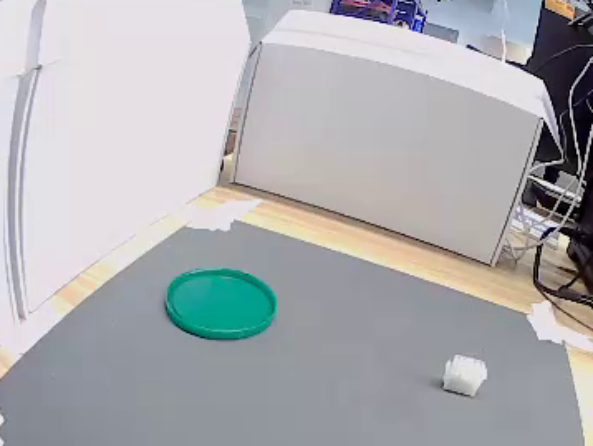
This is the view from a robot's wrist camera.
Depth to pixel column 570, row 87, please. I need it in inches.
about 20.9 inches
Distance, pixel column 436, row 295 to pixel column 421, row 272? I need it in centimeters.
about 4.6 centimeters
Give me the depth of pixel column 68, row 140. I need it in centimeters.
about 28.5 centimeters
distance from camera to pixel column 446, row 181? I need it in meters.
about 0.502 meters
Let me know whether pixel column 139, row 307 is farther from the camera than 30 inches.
no
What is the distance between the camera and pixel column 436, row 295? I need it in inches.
about 16.7 inches
